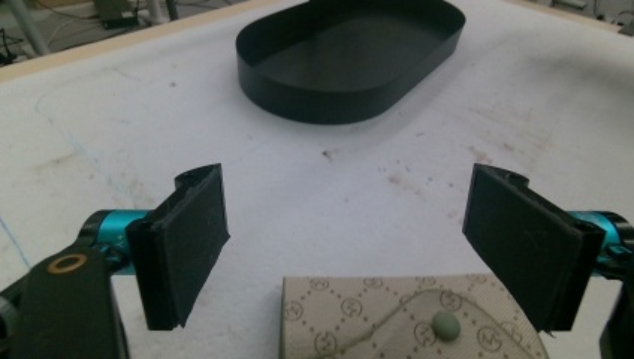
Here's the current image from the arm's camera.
How far back from the lens is the pouch @ 407,319? Reply in plain English.
125 millimeters from the camera.
How far back from the lens is the surface at 567,267? Reply in plain English.
67 millimeters from the camera.
How far back from the lens is the surface at 527,96? Reply in plain English.
318 millimeters from the camera.
How far back from the lens is the pale round snap button @ 447,328? Reply in plain English.
122 millimeters from the camera.
How far back from the lens is the surface at 383,211? Reply in plain English.
204 millimeters from the camera.
